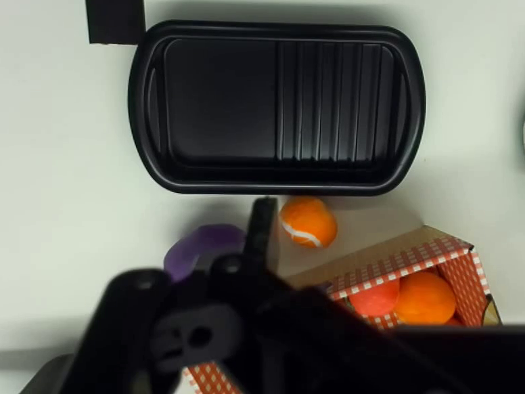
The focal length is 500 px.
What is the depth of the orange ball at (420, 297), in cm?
48.2
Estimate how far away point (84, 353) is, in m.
0.088
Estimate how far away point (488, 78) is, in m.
0.456
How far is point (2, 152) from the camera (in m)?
0.462
